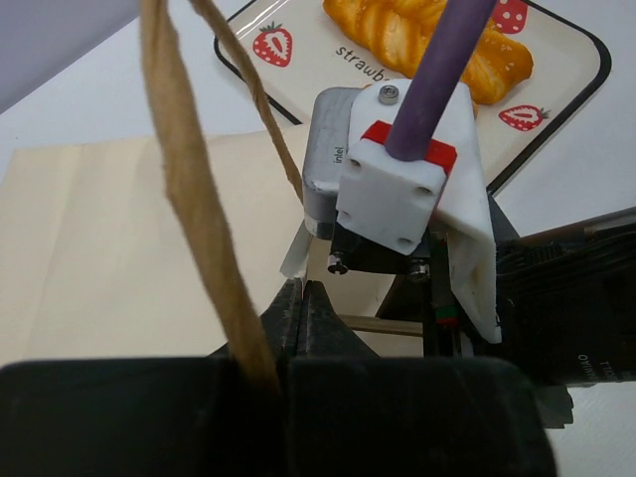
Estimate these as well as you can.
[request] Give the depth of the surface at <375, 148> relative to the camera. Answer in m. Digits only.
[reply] 0.075
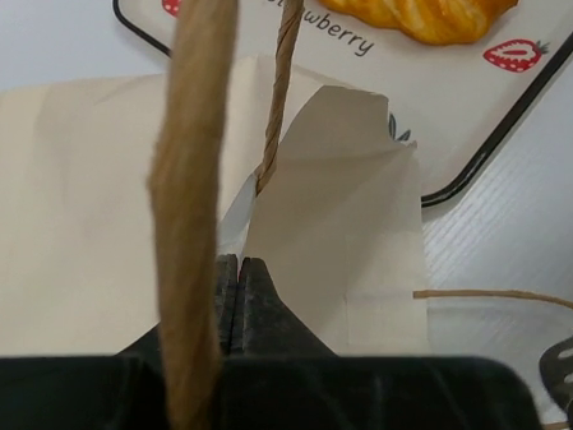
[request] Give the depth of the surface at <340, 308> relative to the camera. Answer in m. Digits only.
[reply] 0.323
